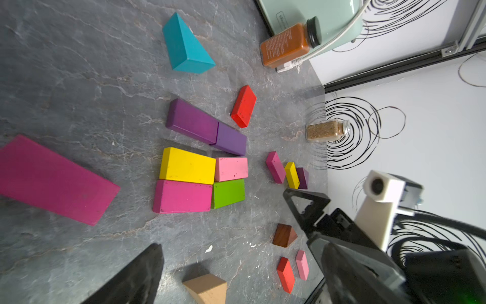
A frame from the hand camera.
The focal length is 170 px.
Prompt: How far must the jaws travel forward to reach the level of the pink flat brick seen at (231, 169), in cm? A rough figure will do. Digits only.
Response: 14

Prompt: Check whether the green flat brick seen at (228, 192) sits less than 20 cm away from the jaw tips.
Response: Yep

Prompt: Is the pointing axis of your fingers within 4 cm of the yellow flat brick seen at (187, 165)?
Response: Nope

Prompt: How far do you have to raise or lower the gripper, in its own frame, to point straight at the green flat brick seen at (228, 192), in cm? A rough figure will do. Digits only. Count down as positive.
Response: 6

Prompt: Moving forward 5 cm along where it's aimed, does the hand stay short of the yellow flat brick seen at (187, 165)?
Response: Yep

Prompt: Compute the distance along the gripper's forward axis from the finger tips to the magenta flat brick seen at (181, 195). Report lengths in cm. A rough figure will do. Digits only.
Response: 7

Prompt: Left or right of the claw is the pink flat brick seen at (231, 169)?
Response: left

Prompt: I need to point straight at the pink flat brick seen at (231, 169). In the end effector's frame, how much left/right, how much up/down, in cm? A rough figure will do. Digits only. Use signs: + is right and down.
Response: (-1, 3)

